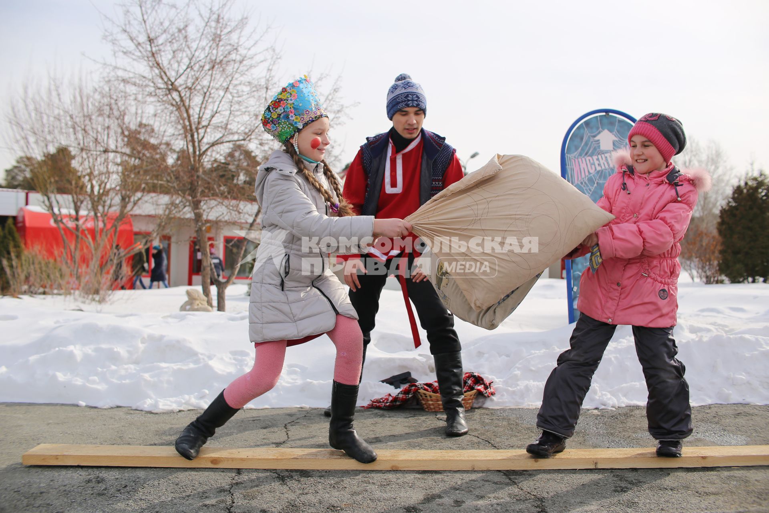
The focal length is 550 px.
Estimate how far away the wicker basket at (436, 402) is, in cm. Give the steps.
Opposite edges: (415, 393), (477, 393)
Real span ~ 39.6 cm
Apparent span = 477 - 415 = 62 px
Distance = focal length * real span / apparent span = 550 * 39.6 / 62 = 351.3 cm
